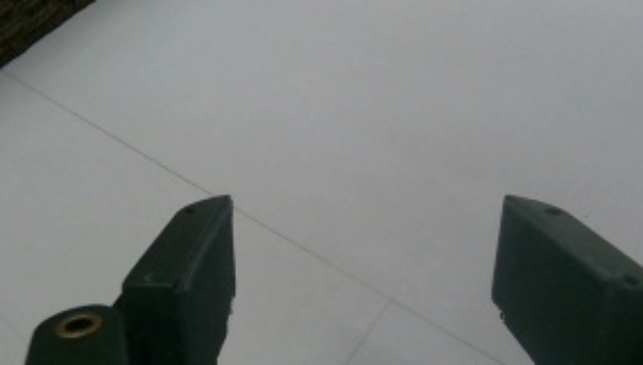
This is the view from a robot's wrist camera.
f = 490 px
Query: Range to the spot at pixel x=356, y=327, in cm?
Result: 16
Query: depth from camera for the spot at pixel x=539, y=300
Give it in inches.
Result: 3
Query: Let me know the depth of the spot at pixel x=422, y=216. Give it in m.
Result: 0.19
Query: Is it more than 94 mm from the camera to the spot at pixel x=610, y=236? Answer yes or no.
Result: Yes.
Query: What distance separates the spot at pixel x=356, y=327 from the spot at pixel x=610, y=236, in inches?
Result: 4
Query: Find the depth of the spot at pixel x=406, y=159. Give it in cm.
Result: 21
